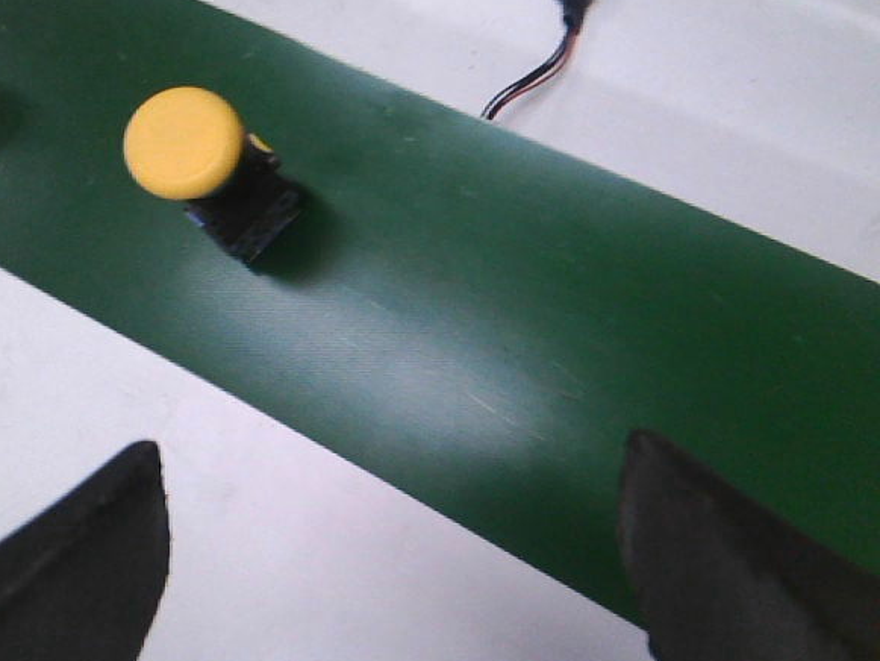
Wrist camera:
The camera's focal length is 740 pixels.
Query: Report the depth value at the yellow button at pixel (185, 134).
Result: 22.6 centimeters.
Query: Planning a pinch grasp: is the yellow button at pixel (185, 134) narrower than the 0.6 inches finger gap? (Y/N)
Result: N.
